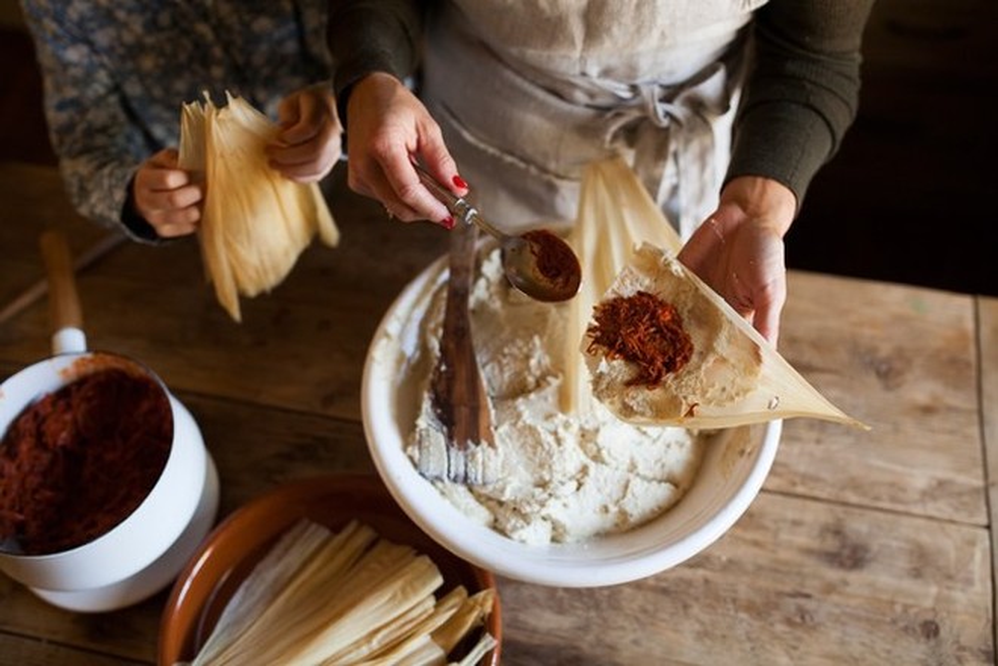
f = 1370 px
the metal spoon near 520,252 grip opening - 4.4 centimeters
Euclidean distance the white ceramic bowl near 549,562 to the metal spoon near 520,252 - 23.6 centimeters
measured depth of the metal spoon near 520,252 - 105.0 centimeters
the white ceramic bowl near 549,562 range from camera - 98.7 centimeters
